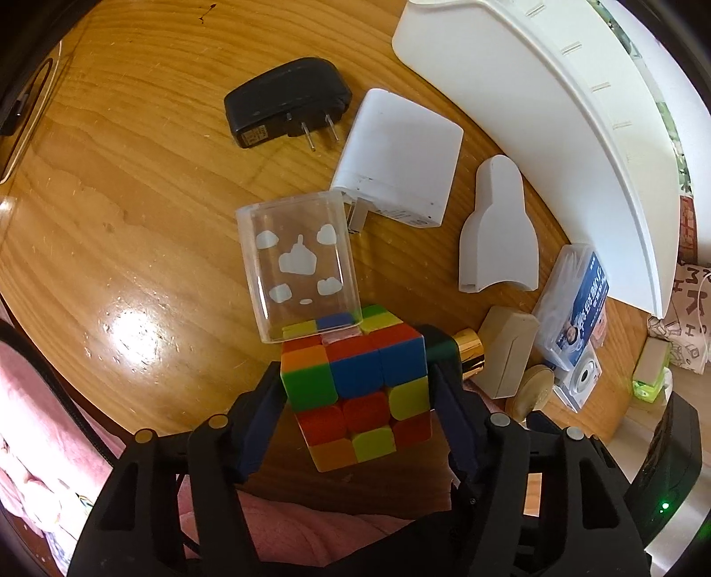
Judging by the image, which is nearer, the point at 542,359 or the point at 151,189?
the point at 151,189

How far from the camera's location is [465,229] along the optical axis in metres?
0.146

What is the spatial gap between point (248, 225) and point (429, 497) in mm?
262

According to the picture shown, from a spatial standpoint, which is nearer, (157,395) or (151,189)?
(151,189)

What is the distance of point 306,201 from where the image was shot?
10.7cm

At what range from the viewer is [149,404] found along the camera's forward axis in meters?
0.129

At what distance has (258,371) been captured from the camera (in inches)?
5.60

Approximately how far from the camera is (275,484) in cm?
15.9

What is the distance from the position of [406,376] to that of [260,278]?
7.2cm

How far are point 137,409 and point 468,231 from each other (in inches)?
9.40

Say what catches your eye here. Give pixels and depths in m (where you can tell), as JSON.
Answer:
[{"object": "white charger", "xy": [400, 160], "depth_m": 0.108}, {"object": "clear plastic box", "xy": [298, 266]}, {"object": "puzzle cube", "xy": [356, 382], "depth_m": 0.097}, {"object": "wooden counter", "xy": [133, 200], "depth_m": 0.108}]

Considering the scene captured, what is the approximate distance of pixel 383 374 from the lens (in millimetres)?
98

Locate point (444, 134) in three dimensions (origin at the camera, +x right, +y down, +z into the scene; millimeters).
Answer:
(42, -78, 110)

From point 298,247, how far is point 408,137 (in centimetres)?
7.0

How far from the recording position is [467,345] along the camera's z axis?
13.2 centimetres

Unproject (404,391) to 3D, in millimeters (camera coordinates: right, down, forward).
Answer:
(19, 37, 102)

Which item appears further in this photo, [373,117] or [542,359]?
[542,359]

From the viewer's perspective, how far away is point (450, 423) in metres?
0.085
